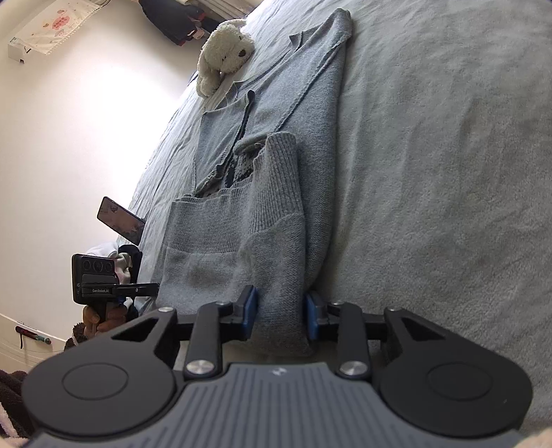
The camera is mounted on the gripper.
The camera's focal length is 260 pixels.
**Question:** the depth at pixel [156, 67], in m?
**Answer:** 1.902

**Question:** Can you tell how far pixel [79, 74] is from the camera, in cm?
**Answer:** 141.3

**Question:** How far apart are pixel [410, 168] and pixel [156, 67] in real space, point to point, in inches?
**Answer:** 100.3

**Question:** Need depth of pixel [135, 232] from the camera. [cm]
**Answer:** 63.5

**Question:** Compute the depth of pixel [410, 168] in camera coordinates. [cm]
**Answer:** 12.1

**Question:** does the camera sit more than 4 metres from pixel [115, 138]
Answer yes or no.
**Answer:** No

